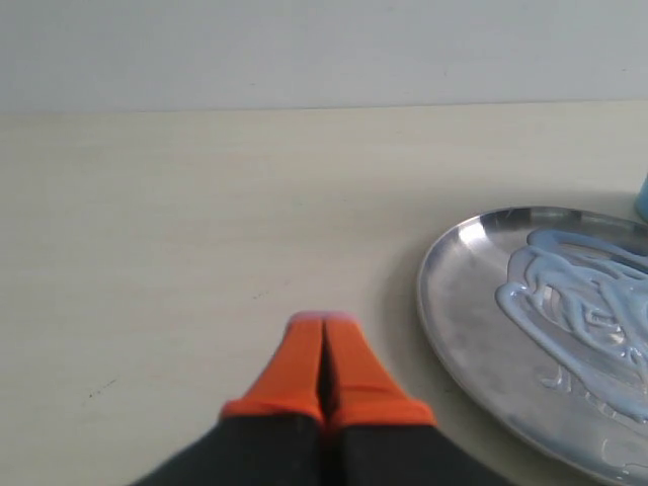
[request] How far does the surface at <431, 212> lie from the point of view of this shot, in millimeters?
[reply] roughly 463 mm
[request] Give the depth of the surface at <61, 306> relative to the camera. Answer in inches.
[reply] roughly 14.1 in
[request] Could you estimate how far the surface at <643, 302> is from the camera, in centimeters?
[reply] roughly 36.3 cm
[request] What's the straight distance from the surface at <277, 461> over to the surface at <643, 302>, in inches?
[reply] roughly 15.1 in
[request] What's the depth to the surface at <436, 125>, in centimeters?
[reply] roughly 61.9 cm
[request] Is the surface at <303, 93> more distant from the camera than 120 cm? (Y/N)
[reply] N
